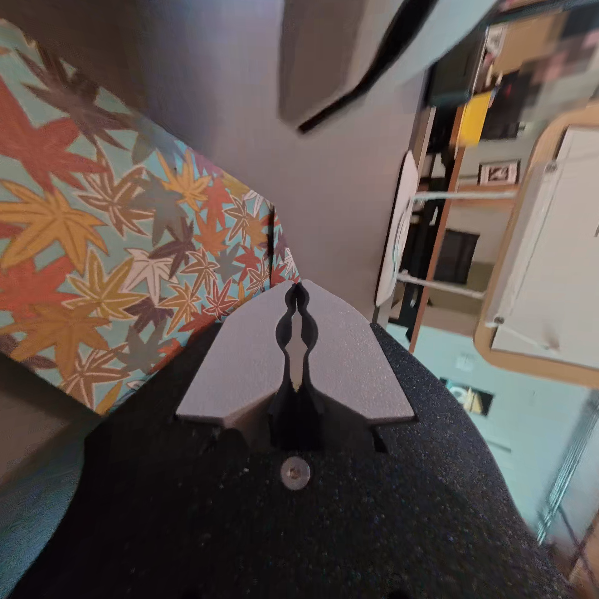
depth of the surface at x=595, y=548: 10.4 ft
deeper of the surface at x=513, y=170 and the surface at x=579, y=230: The surface at x=513, y=170
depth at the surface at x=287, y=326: 0.3 ft
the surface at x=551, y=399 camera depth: 11.6 ft
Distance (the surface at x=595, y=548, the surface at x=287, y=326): 18.9 ft
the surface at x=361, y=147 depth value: 0.7 ft
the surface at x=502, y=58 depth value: 4.3 ft
